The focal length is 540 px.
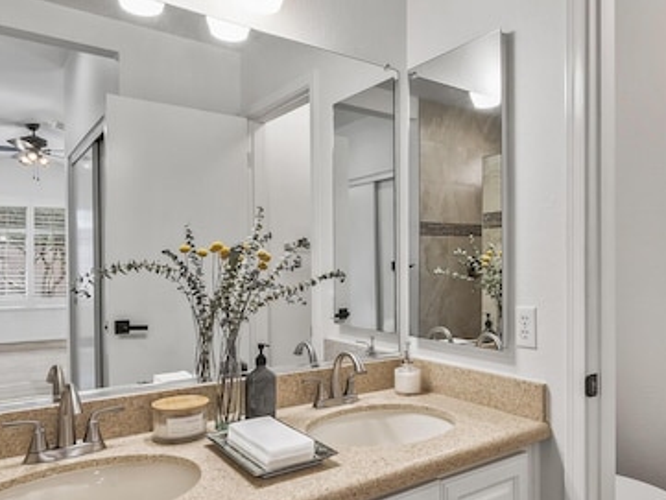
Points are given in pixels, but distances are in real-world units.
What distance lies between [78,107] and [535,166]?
3.92 ft

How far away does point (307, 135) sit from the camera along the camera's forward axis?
181cm

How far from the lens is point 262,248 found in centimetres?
163

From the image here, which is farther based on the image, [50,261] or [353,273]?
[353,273]

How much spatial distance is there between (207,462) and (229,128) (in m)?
0.94

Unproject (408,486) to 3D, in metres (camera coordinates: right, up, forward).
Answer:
(0.16, -0.50, 1.13)

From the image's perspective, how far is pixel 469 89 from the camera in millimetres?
1637

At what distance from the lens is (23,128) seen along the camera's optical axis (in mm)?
1385

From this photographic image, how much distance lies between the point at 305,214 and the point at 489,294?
2.09ft

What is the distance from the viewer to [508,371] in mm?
1516

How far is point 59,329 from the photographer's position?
54.0 inches

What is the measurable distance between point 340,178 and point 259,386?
772 millimetres

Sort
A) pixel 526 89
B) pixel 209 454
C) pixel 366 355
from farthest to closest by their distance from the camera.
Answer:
pixel 366 355, pixel 526 89, pixel 209 454

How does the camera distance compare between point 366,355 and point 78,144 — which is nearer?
point 78,144

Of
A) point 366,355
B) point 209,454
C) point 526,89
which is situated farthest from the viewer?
point 366,355

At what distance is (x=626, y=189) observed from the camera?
7.25ft

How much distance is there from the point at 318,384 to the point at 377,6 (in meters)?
1.28

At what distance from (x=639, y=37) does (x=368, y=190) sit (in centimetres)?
139

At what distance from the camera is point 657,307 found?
2090 millimetres

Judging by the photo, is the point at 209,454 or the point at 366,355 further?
the point at 366,355

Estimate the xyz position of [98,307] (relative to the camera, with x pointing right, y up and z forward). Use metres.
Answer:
(-0.58, -0.14, 1.41)

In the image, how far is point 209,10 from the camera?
1553 mm

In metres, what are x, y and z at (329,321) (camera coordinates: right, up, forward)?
(-0.01, -0.24, 1.81)
